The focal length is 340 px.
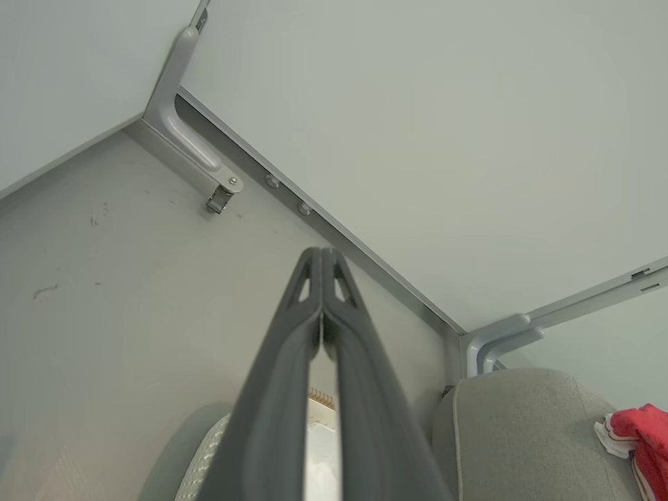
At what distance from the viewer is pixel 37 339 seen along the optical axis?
35.0 cm

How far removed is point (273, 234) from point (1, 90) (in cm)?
48.3

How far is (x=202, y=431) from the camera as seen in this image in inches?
16.89

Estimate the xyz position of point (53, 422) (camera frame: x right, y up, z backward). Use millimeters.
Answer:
(-293, -181, -330)

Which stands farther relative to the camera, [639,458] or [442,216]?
[442,216]

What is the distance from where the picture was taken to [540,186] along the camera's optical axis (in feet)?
2.002

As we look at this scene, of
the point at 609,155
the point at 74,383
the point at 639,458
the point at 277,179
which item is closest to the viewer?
the point at 74,383

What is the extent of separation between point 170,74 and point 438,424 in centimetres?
74.8

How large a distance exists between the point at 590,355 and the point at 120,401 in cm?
100.3

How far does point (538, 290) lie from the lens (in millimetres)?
764

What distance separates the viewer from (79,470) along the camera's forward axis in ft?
1.078

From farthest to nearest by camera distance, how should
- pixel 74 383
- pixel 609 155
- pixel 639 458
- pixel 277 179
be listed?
pixel 277 179, pixel 609 155, pixel 639 458, pixel 74 383

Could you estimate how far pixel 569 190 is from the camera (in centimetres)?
60.4

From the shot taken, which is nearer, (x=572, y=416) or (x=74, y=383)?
(x=74, y=383)

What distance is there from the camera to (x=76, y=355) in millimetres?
370

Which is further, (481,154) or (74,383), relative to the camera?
(481,154)

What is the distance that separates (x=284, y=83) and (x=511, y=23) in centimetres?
34.2

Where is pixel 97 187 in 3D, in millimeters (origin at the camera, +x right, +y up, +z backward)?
(-350, 93, -474)

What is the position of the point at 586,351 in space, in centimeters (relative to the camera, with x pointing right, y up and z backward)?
(61.4, -24.4, -85.4)

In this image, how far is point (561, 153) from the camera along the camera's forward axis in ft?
1.856

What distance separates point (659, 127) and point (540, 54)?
22.1 centimetres

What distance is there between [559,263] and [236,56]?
0.728 m

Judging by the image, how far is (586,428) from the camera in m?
0.506
